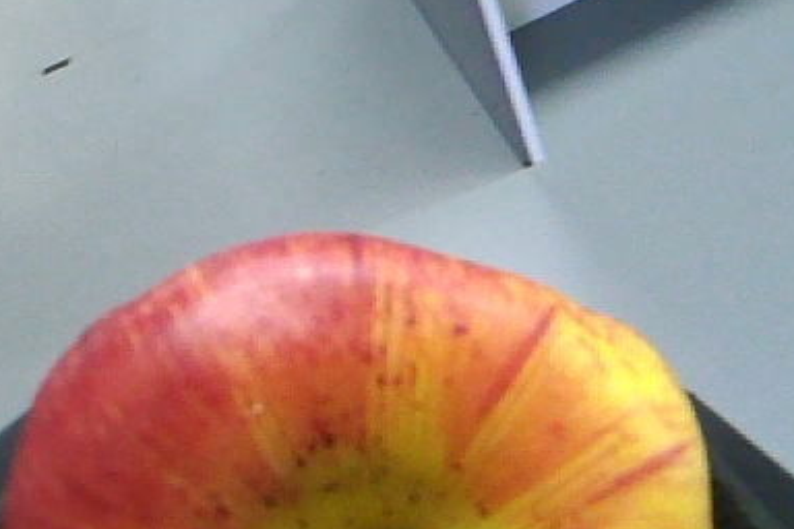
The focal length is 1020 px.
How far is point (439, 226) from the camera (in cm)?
156.6
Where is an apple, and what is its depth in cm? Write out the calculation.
Pixel: (352, 482)
Opposite edges: (11, 482), (708, 482)
Span in pixels = 708 - 11 = 697 px
Real span ~ 5.8 cm
Depth = focal length * real span / span in pixels = 1020 * 5.8 / 697 = 8.5 cm
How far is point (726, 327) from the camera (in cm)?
130.2
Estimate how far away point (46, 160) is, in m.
2.003
